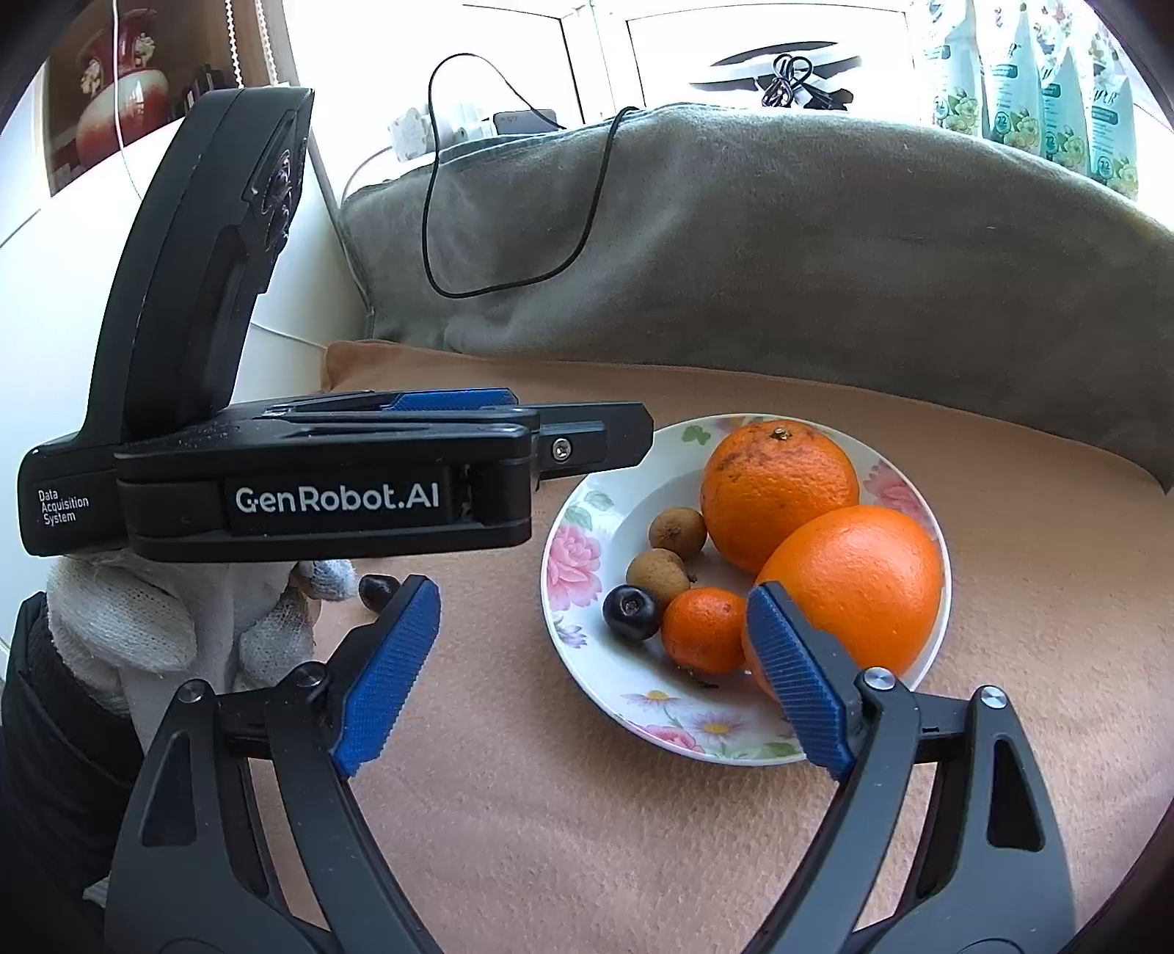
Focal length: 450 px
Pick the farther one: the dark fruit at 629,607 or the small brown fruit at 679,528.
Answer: the small brown fruit
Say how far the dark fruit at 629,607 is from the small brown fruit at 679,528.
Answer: 4.9 cm
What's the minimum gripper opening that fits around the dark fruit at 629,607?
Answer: 2.3 cm
